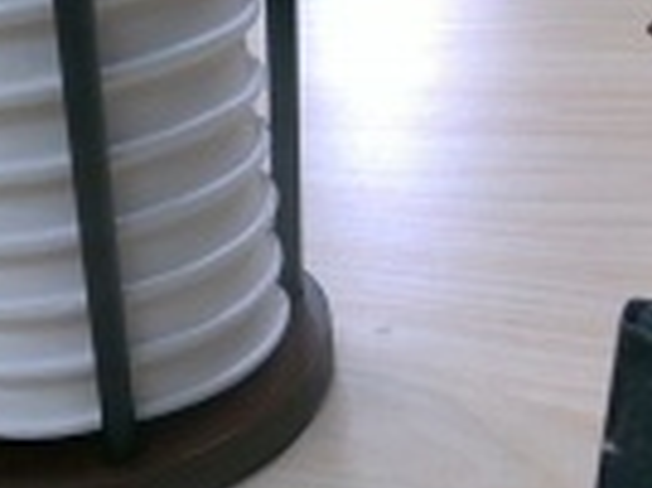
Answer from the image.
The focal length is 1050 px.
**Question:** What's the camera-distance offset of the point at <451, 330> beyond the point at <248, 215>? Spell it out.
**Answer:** two inches

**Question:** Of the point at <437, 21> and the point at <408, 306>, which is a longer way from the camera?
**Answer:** the point at <437, 21>

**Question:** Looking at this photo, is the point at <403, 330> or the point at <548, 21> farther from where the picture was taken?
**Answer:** the point at <548, 21>

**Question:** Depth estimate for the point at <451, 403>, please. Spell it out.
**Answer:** nine inches

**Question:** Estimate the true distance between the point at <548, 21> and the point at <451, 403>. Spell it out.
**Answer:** eleven inches

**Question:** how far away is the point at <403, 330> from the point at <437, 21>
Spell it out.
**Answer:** ten inches

